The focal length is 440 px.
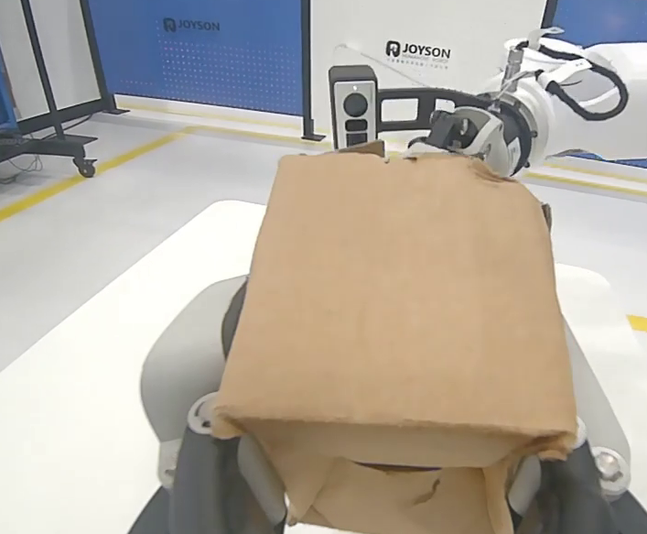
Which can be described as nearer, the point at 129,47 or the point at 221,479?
the point at 221,479

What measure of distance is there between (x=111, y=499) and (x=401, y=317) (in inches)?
11.48

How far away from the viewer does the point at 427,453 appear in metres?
0.085

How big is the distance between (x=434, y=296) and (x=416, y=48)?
300.7 centimetres

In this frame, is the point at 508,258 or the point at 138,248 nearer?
the point at 508,258

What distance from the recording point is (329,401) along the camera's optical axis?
8.3cm

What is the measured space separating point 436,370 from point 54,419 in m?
0.361

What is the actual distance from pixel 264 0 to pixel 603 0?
6.478 ft

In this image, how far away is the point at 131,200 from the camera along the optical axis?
221.7 cm

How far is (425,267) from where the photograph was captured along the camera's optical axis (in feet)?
0.328

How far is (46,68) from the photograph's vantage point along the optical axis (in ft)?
9.808

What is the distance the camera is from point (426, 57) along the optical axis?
2.740 m

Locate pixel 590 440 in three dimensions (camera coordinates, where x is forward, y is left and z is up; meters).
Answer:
(0.082, -0.057, -0.037)

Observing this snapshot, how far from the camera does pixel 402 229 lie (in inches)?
4.25

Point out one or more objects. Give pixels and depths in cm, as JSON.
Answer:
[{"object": "carton", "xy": [400, 310], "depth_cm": 9.4}]

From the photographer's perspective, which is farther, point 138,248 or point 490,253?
point 138,248

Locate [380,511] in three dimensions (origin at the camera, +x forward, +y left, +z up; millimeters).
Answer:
(104, -14, -62)

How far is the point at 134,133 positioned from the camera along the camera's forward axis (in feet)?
10.312
